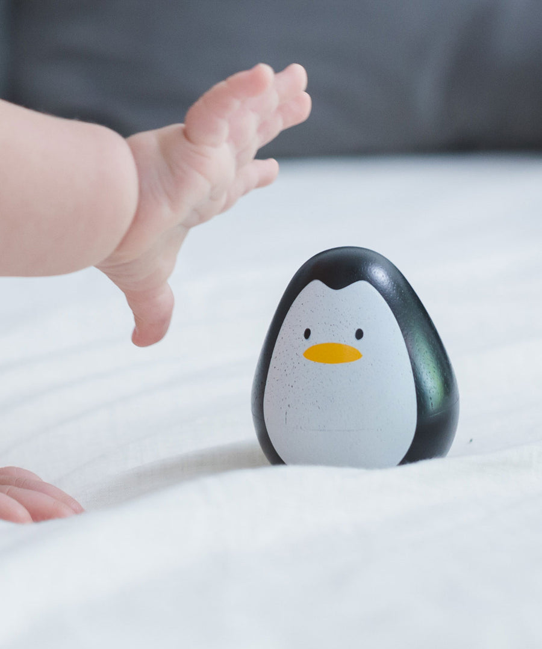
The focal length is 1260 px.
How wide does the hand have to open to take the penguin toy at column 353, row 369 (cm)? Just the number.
8
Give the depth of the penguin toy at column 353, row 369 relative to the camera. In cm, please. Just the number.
50
